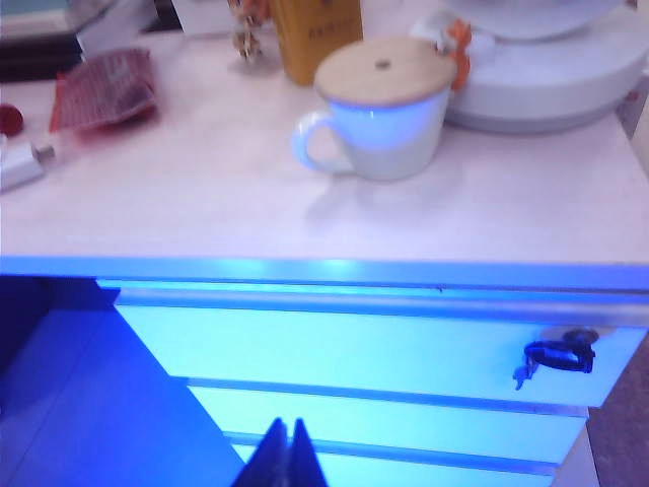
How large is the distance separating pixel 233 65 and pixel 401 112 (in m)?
0.34

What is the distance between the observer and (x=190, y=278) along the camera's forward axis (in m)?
0.36

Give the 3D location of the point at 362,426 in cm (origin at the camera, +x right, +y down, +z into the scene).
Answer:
(3.7, 21.4, 53.7)

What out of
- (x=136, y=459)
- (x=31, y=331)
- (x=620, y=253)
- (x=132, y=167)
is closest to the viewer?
(x=620, y=253)

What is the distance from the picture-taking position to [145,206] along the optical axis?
0.40m

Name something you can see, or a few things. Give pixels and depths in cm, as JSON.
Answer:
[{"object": "key", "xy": [556, 358], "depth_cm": 33.5}]

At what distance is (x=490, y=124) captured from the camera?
1.275 ft

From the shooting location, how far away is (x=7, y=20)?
0.61 metres

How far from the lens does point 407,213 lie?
1.136ft

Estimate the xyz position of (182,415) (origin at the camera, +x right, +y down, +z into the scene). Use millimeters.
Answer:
(-339, 397, 1060)

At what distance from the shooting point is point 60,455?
1031 mm

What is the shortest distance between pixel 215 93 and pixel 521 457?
0.55 meters

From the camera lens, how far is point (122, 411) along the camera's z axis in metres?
1.09

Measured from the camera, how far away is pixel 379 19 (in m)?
0.61

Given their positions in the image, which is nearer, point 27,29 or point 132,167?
point 132,167

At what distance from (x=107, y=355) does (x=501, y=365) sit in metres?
1.11

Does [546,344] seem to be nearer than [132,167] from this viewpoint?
Yes

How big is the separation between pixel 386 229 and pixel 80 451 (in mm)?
1032
